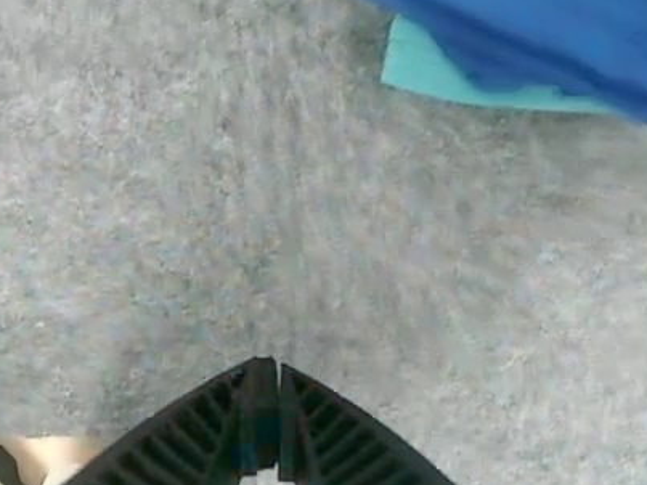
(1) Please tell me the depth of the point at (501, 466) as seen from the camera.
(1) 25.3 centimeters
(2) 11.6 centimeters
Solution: 1
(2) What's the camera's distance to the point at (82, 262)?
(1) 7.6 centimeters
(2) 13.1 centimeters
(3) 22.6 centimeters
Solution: 3
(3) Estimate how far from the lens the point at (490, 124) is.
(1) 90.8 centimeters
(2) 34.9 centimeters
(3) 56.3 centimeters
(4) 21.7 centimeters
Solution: 4
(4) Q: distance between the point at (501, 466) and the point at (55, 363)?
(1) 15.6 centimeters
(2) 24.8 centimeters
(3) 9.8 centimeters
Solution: 1
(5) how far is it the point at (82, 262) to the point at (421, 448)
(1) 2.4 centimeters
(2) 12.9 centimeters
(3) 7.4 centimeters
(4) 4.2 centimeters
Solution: 2
